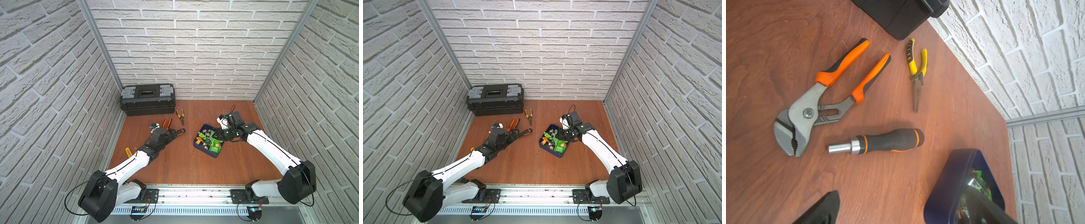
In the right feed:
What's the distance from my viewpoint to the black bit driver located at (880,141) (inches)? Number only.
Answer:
8
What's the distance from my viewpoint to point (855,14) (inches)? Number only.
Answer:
10
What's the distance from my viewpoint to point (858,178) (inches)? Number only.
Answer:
7
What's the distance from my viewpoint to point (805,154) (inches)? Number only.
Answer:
6
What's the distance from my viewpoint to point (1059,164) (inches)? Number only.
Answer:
23
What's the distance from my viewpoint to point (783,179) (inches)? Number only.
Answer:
6
